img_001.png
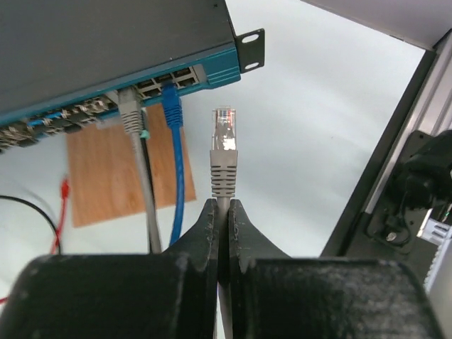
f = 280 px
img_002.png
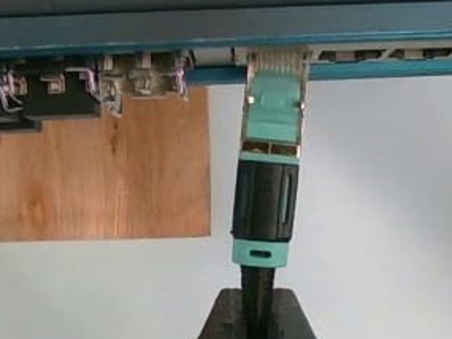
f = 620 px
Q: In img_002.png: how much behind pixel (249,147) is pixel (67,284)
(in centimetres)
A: 28.1 cm
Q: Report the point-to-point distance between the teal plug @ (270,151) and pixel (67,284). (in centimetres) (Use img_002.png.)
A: 31.3 cm
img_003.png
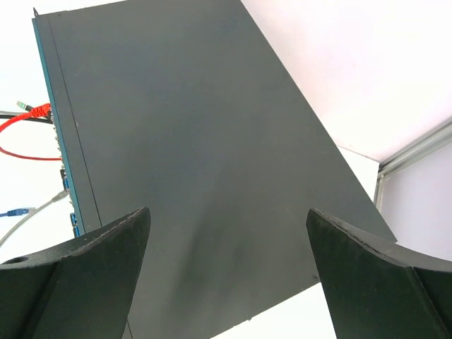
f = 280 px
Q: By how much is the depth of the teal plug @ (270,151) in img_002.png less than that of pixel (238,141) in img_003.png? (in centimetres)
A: 19.8 cm
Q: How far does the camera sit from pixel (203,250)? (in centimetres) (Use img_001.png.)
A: 8.1 cm
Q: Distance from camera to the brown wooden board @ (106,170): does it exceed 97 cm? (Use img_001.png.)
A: No
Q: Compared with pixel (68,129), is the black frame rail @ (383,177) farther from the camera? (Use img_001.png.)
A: Yes
